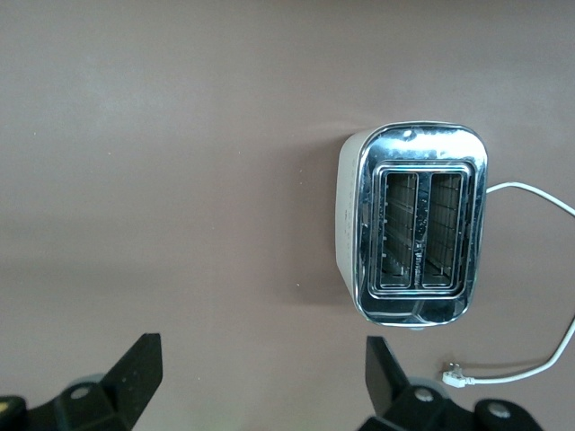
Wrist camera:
Which is the more distant of point (246, 411) and point (222, 103)?
Answer: point (246, 411)
Which of point (253, 32) and point (172, 319) is the camera farther from?
Answer: point (172, 319)
How far is point (292, 153) from me, looking through this camera in cm? Leave out the unit.
Answer: 56.4
From the camera, how far is point (533, 209) in cm? Leave out the unit.
Answer: 58.8
Along the viewing direction, how far away is point (217, 40) in cm? Leave out the unit.
Answer: 53.1
Judging from the image, how far is point (253, 32) from point (246, 411) in cm? Leave out the unit.
Answer: 66.2
